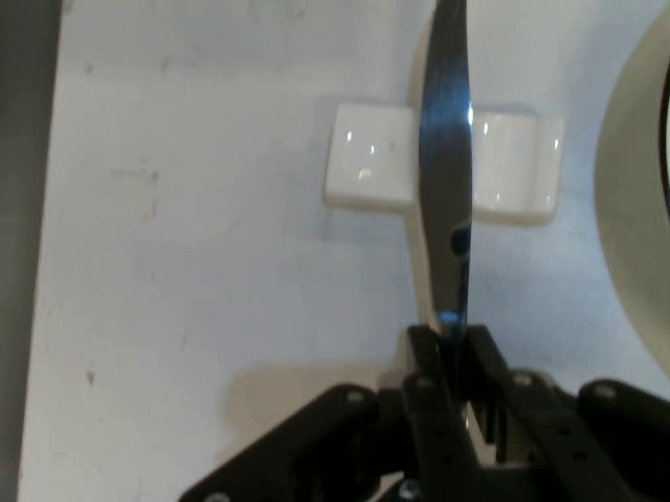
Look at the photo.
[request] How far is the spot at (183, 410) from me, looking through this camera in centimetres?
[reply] about 23.1 cm
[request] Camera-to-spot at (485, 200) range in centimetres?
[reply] about 20.0 cm
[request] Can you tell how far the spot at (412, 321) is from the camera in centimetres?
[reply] about 21.7 cm
